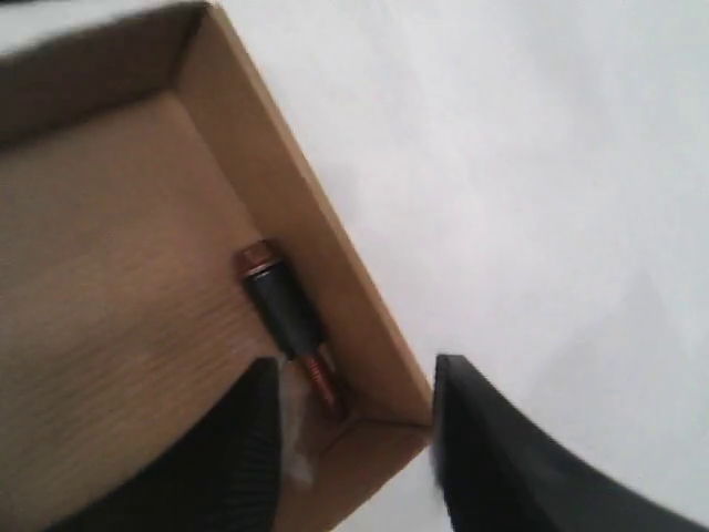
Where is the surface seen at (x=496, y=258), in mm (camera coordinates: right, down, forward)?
(80, 9, 308)

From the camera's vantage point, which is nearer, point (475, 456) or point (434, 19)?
point (475, 456)

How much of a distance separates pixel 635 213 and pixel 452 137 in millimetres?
163

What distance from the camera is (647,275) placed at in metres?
0.375

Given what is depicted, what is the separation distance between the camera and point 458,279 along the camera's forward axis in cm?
29.2

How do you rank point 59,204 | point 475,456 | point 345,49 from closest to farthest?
point 475,456 < point 59,204 < point 345,49

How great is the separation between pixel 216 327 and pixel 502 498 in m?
0.167

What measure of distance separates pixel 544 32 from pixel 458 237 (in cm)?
16.6

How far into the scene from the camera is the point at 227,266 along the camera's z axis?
0.229 m

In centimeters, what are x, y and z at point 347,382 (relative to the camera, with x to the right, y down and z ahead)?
(-0.4, 6.3, 24.5)

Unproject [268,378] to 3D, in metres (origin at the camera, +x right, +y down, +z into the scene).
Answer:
(-0.016, 0.026, 0.104)

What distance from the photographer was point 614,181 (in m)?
0.375

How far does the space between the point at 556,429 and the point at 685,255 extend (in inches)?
7.20

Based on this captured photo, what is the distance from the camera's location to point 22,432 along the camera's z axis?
0.612 ft

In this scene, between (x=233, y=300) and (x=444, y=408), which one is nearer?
(x=444, y=408)

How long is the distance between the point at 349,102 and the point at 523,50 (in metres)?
0.145

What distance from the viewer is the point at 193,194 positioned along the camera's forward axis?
0.737 feet

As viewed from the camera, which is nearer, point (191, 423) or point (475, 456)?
point (475, 456)

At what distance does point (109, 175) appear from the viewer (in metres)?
0.209

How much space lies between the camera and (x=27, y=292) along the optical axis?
7.51 inches

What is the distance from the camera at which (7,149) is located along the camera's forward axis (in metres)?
0.195

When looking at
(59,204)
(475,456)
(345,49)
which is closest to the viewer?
(475,456)

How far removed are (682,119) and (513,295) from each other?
0.245 meters
